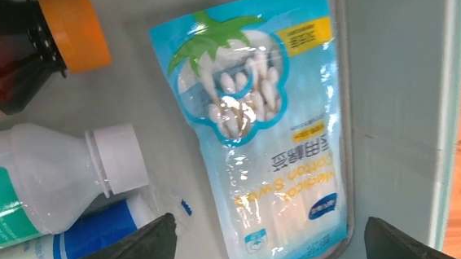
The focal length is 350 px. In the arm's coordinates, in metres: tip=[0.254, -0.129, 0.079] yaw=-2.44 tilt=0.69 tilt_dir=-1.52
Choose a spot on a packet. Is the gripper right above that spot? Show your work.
Packet: at (246, 52)
Spot straight below the gripper: (232, 187)
Gap right in the picture ≈ 0.009 m
Gap up in the picture ≈ 0.067 m
Picture right, in the arm's axes = (cos(yaw), sin(yaw)) = (cos(-2.44), sin(-2.44)) = (-0.764, -0.645)
Picture up, in the arm's axes = (-sin(yaw), cos(yaw)) = (0.645, -0.764)
Move = gap right · picture right + gap up · picture up = 0.009 · (-0.764, -0.645) + 0.067 · (0.645, -0.764) = (0.036, -0.057) m
Target = tip + move = (0.254, -0.129) + (0.036, -0.057) = (0.290, -0.186) m
Length of the move = √(0.036² + (-0.057)²) = 0.067 m
Lined up (within 0.02 m)? 0.067 ≥ 0.02, so no
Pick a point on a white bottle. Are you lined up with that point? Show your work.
White bottle: at (14, 182)
Spot straight below the gripper: (232, 187)
Gap right in the picture ≈ -0.089 m
Gap up in the picture ≈ 0.024 m
Picture right, in the arm's axes = (cos(yaw), sin(yaw)) = (cos(-2.44), sin(-2.44)) = (-0.764, -0.645)
Picture up, in the arm's axes = (-sin(yaw), cos(yaw)) = (0.645, -0.764)
Move = gap right · picture right + gap up · picture up = -0.089 · (-0.764, -0.645) + 0.024 · (0.645, -0.764) = (0.083, 0.039) m
Target = tip + move = (0.254, -0.129) + (0.083, 0.039) = (0.337, -0.090) m
Length of the move = √(0.083² + 0.039²) = 0.092 m
Lined up (within 0.02 m)? 0.092 ≥ 0.02, so no
